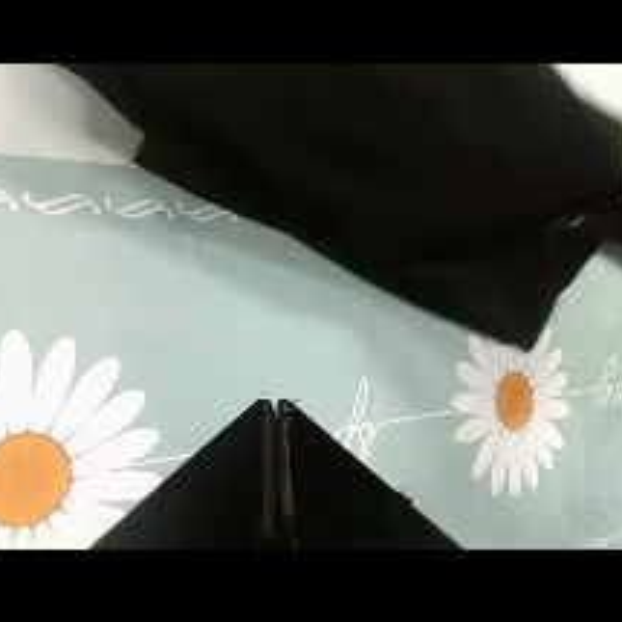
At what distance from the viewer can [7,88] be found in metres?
0.278

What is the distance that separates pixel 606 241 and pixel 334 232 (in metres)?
0.254

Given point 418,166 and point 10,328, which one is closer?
point 10,328

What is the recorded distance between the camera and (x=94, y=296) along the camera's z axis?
0.973 ft

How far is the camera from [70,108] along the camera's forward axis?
0.962ft

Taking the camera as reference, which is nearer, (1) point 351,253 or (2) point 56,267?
(2) point 56,267

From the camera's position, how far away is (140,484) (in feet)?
1.000

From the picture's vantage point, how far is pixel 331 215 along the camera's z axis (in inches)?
14.58

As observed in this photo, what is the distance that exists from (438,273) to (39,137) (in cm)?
23.5

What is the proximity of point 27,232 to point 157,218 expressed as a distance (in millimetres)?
59

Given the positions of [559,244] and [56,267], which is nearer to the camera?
[56,267]

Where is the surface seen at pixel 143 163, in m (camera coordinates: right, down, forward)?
(-0.076, -0.067, 0.312)

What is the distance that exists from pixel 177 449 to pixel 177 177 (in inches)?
4.96

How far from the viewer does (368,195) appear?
1.264 ft

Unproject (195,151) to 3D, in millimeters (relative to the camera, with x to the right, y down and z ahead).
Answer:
(-55, -75, 328)

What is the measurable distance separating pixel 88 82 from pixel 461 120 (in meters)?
0.220

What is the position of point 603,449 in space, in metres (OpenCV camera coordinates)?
(0.214, 0.102, 0.518)

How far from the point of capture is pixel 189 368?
322mm

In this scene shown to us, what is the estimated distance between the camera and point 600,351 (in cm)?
52.0

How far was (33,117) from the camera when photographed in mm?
284

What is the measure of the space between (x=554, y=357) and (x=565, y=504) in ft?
0.337
